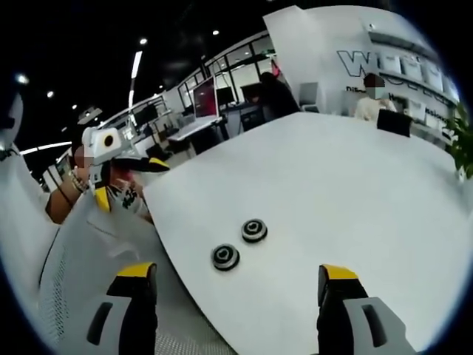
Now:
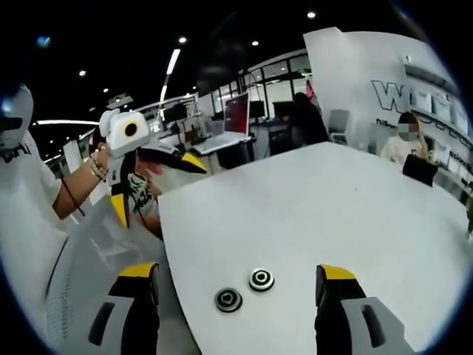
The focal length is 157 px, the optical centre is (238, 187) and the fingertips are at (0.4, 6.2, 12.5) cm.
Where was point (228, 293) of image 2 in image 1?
[224, 249]
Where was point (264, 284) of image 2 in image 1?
[256, 233]
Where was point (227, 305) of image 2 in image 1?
[224, 262]
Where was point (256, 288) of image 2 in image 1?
[250, 239]
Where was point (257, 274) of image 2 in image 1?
[248, 224]
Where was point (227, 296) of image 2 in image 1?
[223, 252]
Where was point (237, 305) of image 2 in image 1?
[235, 260]
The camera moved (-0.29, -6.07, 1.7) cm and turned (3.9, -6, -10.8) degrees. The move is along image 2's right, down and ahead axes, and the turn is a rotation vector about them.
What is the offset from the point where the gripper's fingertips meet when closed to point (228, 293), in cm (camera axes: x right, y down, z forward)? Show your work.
In image 1: (224, 249)
Lens distortion: too large to triangulate
Depth ≈ 20.7 cm
Right of the camera ≈ -1.5 cm
Down from the camera ≈ 16.7 cm
From the fingertips = (right, down, depth) - fingertips = (-1.5, 16.7, 20.7) - (0.4, 6.2, 12.5) = (-1.9, 10.5, 8.2) cm
Would the fingertips close on that exact spot? no
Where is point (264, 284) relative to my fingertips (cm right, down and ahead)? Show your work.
In image 1: (256, 233)
Lens distortion: too large to triangulate
Depth ≈ 21.6 cm
Right of the camera ≈ 4.2 cm
Down from the camera ≈ 15.6 cm
From the fingertips = (right, down, depth) - fingertips = (4.2, 15.6, 21.6) - (0.4, 6.2, 12.5) = (3.8, 9.4, 9.1) cm
Would the fingertips close on that exact spot? no
